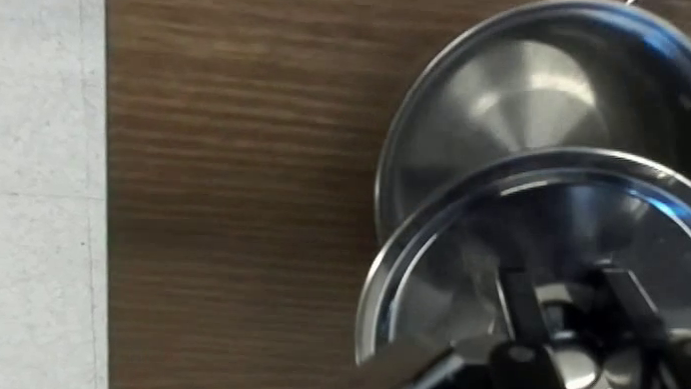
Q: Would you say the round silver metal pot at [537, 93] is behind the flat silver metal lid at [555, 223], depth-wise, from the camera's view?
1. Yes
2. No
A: 1.
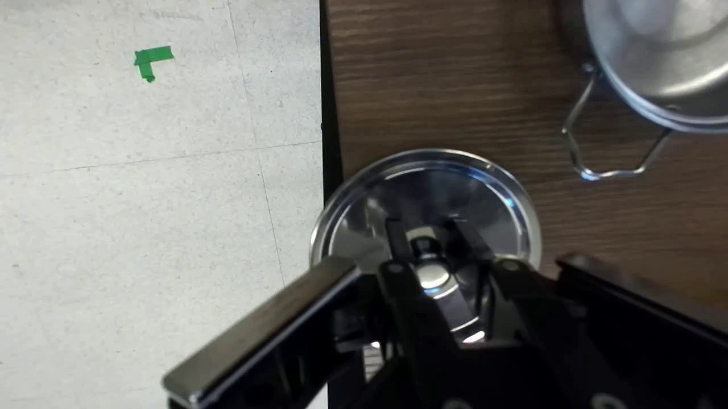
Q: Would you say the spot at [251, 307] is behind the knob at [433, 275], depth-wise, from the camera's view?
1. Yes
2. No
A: 1.
